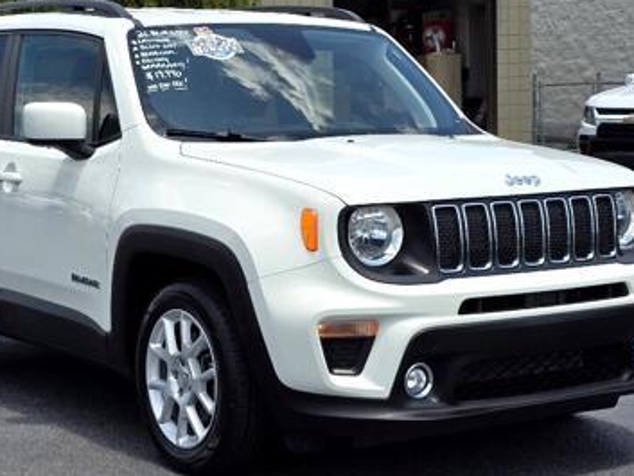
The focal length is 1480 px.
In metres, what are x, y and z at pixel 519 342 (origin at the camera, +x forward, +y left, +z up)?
(5.40, -0.73, -0.38)

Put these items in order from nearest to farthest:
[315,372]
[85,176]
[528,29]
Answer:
[315,372]
[85,176]
[528,29]

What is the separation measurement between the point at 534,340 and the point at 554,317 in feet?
0.43

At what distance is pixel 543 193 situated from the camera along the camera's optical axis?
5.64 m

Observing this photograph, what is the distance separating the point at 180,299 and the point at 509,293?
1280mm

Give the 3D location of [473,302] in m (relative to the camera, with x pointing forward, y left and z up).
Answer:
(5.36, -0.56, -0.23)

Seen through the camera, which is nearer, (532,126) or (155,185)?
(155,185)

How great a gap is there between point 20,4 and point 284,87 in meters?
1.61

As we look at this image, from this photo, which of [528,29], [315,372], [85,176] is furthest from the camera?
[528,29]

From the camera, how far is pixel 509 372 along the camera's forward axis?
5527 mm

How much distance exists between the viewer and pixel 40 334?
6.76 m

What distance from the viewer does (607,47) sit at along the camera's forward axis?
33722mm

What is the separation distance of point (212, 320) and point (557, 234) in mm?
1345

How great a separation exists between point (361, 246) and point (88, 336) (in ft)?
5.28

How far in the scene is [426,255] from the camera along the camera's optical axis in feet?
17.5

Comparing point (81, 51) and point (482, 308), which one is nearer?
point (482, 308)

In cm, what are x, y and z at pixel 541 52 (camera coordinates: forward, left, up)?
(3577, -536, 442)

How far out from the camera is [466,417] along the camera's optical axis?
5.38m

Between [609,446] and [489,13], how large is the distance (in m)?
22.9

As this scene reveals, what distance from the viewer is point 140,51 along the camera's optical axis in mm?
6432

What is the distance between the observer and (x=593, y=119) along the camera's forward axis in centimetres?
1943

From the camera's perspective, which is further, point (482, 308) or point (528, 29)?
point (528, 29)

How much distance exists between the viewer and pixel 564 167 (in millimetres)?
5904
